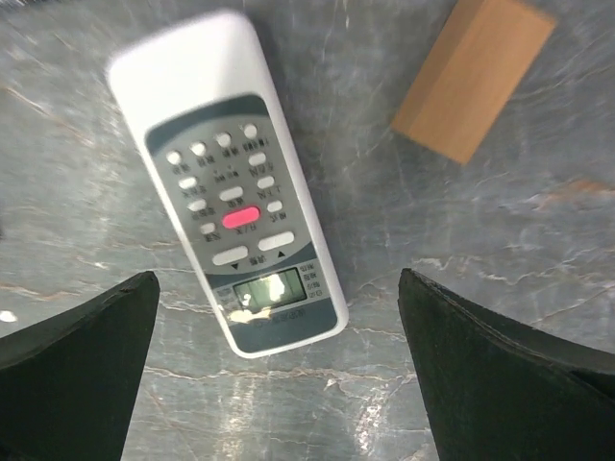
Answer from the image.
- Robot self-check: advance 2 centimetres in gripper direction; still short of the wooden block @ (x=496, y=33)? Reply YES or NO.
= YES
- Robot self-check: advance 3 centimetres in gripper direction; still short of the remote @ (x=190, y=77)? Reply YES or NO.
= YES
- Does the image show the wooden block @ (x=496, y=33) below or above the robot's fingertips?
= above
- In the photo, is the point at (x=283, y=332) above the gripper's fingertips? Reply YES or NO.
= NO
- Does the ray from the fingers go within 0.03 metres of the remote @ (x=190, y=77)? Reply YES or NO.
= NO
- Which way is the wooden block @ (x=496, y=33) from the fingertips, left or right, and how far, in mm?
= right: 69
